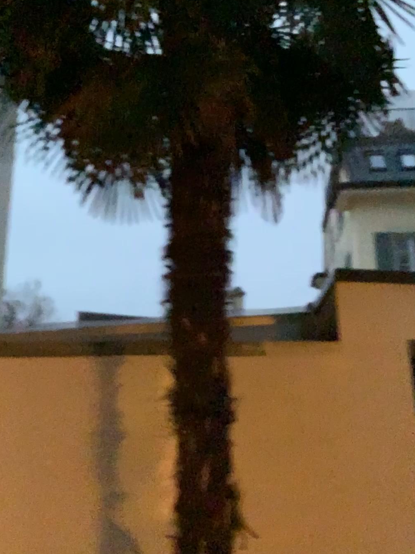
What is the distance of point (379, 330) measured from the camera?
3.99m

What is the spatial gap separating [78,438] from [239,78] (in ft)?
6.87

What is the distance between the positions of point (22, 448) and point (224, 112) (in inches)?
82.2

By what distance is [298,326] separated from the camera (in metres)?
3.97

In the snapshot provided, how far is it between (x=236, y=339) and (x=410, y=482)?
134 cm

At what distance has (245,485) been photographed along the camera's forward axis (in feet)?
12.0

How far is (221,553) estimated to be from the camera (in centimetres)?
286

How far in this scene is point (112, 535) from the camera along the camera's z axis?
3508 mm

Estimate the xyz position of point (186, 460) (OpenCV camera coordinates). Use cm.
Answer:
(-9, 83, 300)

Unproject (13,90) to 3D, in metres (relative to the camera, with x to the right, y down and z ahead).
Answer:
(-1.04, -0.99, 3.57)

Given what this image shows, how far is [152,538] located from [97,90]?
2.31 meters

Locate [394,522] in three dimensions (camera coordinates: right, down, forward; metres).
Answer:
(1.03, 1.34, 3.62)

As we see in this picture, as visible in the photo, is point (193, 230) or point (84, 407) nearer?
point (193, 230)

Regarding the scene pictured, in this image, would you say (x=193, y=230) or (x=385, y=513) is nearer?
(x=193, y=230)

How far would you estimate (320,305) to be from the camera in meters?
4.07

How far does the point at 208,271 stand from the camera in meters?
3.23

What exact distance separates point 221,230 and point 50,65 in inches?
44.2

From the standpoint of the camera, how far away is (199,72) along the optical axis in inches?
117

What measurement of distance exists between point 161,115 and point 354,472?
2.19 metres

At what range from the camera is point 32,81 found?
133 inches
